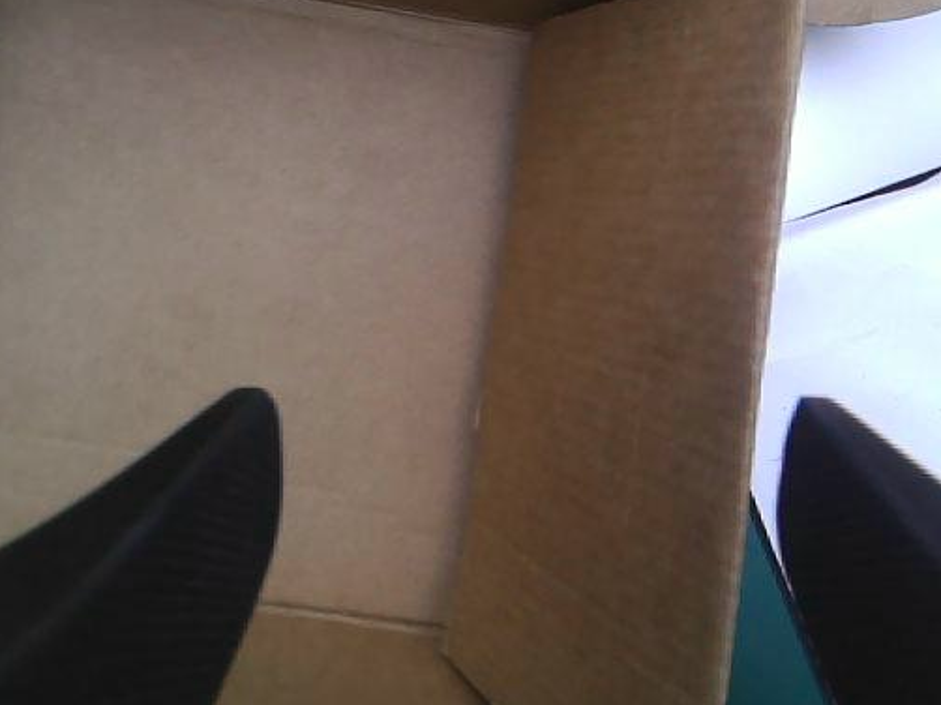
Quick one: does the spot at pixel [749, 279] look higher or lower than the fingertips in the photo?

higher

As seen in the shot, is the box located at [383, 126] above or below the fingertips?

above

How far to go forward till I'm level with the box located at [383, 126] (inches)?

6.3 inches

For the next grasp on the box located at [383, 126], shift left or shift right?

left

